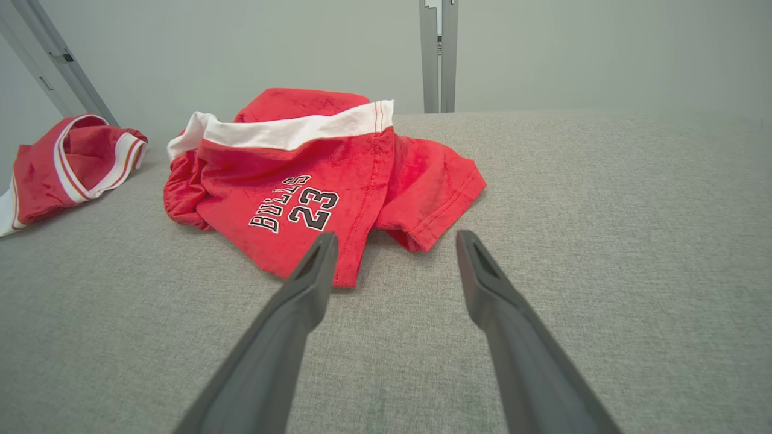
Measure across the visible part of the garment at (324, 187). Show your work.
Real span ≈ 27.7 cm
Opposite edges: (171, 162), (465, 210)
Span in pixels = √((465 - 171)² + (210 - 162)²) = 298 px
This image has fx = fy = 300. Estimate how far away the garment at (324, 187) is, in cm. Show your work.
Distance from the camera = focal length × real span / span in pixels = 300 × 27.7 / 298 = 27.9 cm
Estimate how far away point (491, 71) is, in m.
0.663
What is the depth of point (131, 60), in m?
0.767
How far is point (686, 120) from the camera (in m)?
0.342
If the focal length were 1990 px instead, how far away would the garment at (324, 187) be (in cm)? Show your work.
Distance from the camera = focal length × real span / span in pixels = 1990 × 27.7 / 298 = 185.0 cm
